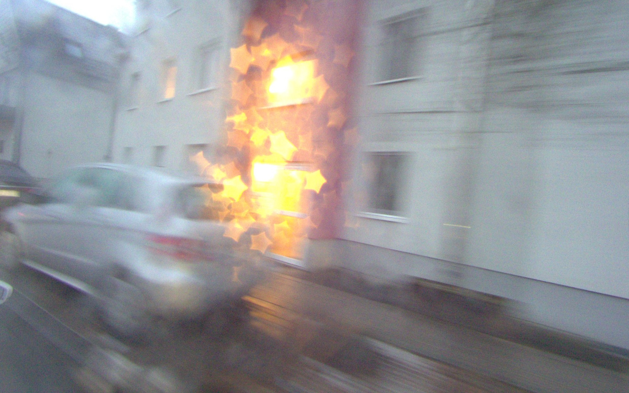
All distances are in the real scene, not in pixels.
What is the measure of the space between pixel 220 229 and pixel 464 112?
2381 mm

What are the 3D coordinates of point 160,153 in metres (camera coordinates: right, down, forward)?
(-5.21, -1.66, 10.84)

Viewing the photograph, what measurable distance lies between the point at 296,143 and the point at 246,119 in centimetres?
176

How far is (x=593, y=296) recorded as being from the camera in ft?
14.6

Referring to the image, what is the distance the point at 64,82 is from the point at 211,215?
61.2 feet

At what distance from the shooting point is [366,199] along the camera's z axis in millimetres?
7001

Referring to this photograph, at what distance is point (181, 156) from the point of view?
947 cm

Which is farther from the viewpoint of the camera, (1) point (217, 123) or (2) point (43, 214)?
(1) point (217, 123)

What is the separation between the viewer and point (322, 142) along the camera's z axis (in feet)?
21.8

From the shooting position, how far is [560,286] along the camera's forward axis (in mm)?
4696

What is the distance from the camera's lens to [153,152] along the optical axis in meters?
10.8

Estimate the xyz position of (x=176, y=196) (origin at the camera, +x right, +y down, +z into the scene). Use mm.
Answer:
(-1312, -76, 3042)

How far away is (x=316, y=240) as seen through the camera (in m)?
6.69

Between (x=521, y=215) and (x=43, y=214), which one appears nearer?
(x=43, y=214)

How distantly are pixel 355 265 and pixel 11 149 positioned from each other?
17781mm

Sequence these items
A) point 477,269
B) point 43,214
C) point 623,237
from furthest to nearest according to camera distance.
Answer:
point 477,269
point 623,237
point 43,214

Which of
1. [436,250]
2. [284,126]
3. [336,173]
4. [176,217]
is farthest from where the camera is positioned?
[284,126]

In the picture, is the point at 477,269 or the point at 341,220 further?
the point at 341,220

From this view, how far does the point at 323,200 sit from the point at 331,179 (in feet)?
1.56

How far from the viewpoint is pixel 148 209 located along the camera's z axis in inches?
119

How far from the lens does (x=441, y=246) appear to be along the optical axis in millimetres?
5823

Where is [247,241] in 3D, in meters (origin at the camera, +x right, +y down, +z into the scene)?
(-0.74, 0.38, 3.53)

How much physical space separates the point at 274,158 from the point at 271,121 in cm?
90
